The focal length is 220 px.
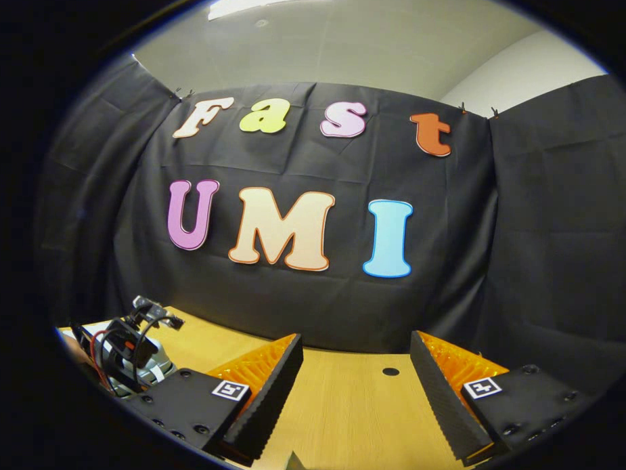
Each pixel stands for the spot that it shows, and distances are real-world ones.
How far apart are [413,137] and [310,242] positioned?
667mm

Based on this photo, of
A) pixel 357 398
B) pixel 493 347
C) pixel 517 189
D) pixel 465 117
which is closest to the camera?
pixel 357 398

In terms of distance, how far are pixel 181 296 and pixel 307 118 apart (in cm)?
101.3

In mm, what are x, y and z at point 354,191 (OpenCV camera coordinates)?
(147, -177, 754)

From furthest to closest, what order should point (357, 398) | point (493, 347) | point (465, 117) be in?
point (465, 117), point (493, 347), point (357, 398)

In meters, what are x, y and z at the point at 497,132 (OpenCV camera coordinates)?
(0.935, -0.654, 0.708)

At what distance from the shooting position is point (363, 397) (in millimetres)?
411

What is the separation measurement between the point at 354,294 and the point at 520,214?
2.491 ft

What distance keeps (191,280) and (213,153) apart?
1.970 ft

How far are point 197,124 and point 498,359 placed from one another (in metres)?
1.816

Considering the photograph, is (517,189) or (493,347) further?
(517,189)

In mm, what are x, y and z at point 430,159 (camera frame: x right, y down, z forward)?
(472, -368, 754)

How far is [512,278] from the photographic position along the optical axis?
53.3 centimetres

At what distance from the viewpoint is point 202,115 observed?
2.919 feet

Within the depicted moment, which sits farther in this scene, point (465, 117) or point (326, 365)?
point (465, 117)

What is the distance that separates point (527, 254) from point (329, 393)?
853 millimetres

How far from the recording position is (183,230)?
77.2 centimetres

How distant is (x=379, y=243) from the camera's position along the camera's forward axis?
27.98 inches

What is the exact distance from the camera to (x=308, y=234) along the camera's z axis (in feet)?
2.420

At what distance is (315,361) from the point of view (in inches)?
24.21

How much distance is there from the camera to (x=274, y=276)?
2.401ft

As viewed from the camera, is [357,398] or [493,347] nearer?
[357,398]

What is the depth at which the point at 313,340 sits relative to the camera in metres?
0.702
